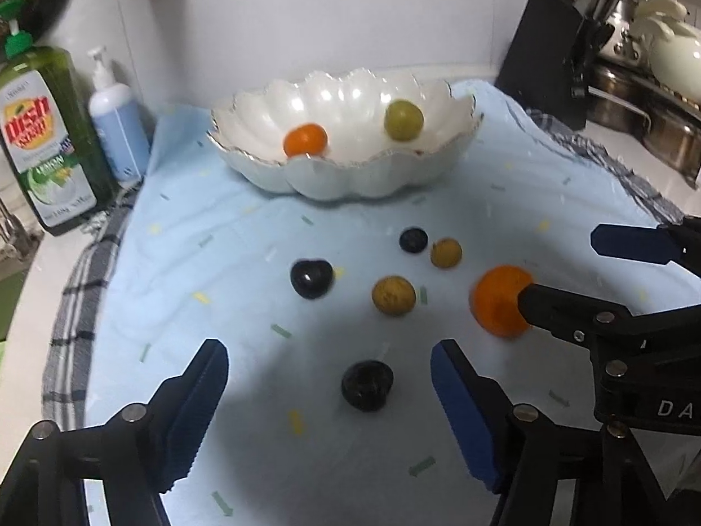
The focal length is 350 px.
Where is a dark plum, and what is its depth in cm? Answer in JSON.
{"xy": [367, 384], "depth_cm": 16.7}
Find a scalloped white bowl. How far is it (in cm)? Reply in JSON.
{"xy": [367, 177], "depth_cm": 26.0}
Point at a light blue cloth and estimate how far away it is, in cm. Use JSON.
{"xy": [232, 219], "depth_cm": 30.5}
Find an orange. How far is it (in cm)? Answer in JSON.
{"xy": [498, 302], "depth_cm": 18.7}
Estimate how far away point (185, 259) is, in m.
0.27
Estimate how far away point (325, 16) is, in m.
0.40
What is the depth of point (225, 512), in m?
0.13
